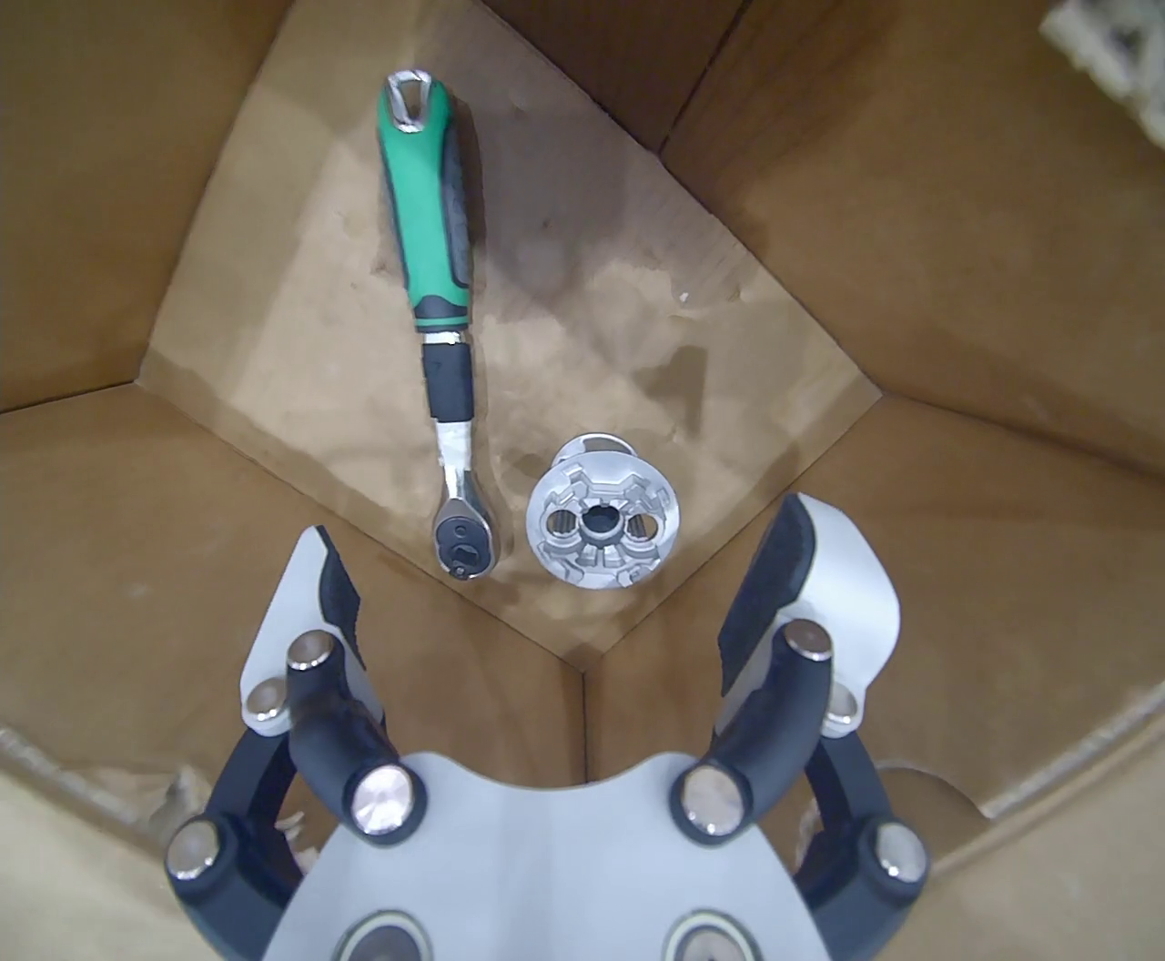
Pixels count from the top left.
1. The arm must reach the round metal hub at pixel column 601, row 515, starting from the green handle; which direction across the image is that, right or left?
right
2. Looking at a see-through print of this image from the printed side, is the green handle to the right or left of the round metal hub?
left
